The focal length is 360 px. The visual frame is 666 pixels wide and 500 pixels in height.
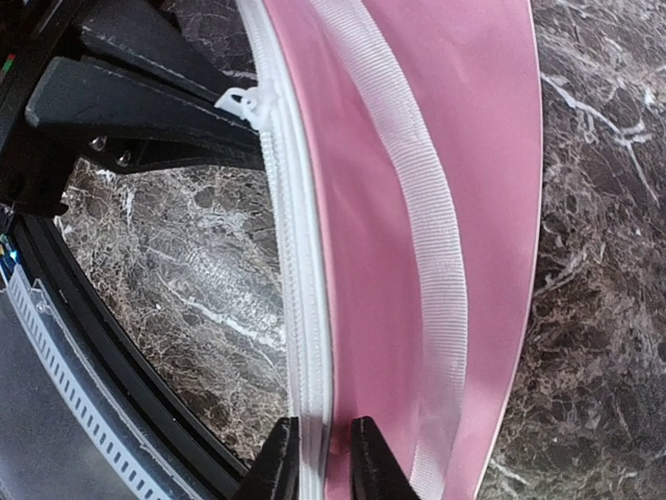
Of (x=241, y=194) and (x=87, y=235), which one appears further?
(x=87, y=235)

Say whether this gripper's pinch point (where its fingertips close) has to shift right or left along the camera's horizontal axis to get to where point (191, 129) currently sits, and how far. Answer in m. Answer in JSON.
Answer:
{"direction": "left", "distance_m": 0.036}

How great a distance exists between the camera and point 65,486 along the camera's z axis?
26.8 centimetres

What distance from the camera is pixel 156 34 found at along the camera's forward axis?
79 mm

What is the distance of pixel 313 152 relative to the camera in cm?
8.4

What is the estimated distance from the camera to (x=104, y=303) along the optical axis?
263 millimetres

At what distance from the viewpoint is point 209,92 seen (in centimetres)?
8.8

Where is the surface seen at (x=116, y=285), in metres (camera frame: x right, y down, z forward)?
(-0.171, 0.029, 0.259)

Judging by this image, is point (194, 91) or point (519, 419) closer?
point (194, 91)

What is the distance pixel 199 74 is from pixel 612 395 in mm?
261

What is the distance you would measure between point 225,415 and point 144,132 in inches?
7.91

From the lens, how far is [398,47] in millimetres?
191

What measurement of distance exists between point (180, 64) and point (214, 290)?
0.171 meters

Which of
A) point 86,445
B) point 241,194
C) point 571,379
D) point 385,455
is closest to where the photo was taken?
point 385,455

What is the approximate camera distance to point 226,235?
0.765ft

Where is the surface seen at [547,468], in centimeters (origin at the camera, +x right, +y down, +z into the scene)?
(13.9, 13.5, 16.3)

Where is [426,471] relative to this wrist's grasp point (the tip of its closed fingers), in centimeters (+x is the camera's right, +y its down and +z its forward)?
(5.8, 7.3, 7.7)

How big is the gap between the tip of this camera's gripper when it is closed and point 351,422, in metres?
0.011

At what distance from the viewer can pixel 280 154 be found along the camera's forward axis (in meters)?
0.084

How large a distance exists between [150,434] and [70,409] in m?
0.115

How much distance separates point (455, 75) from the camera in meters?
0.187

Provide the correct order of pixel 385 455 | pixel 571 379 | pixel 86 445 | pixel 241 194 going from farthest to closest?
1. pixel 86 445
2. pixel 241 194
3. pixel 571 379
4. pixel 385 455

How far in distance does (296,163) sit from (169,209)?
199mm

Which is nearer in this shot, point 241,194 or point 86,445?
point 241,194

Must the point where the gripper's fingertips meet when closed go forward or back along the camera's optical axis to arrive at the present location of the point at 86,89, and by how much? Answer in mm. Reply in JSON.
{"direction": "back", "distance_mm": 20}

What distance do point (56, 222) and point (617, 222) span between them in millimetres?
467

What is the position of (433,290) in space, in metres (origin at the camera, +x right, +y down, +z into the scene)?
(0.054, 0.019, 0.169)
